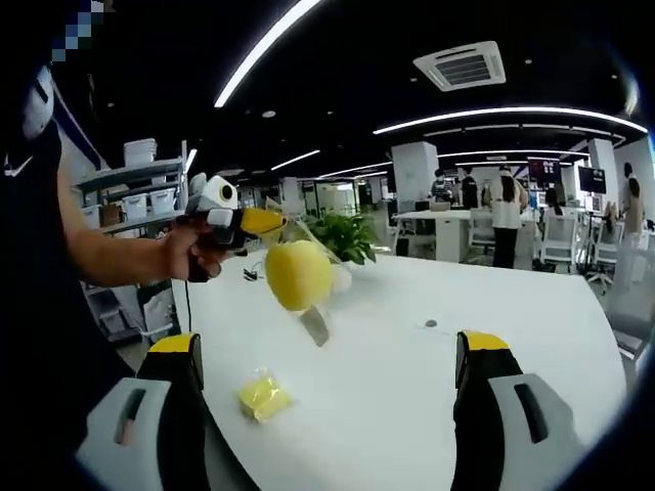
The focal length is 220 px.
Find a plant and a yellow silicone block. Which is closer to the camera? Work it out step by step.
Plant: pixel (346, 235), depth: about 82.6 cm
Yellow silicone block: pixel (262, 398), depth: about 32.3 cm
Depths: 32.3 < 82.6
Answer: yellow silicone block
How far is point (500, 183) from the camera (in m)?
1.834
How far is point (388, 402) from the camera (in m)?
0.323
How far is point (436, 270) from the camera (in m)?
0.950
